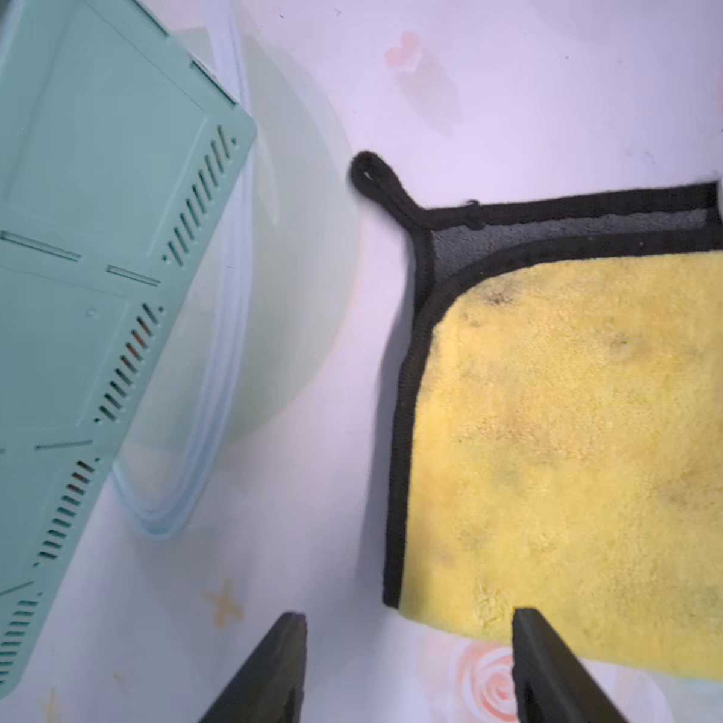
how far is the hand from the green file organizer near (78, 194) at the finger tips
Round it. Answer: About 16 cm.
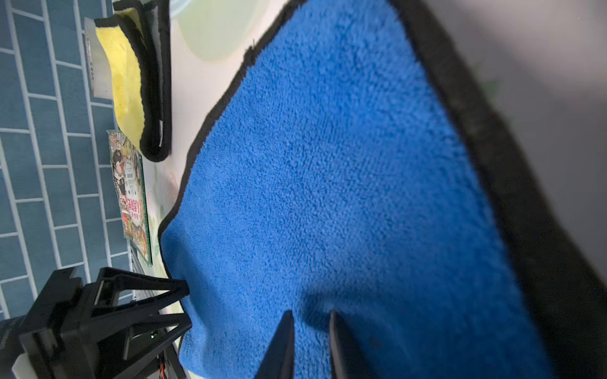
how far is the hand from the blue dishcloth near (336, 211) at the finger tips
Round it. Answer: About 5 cm.
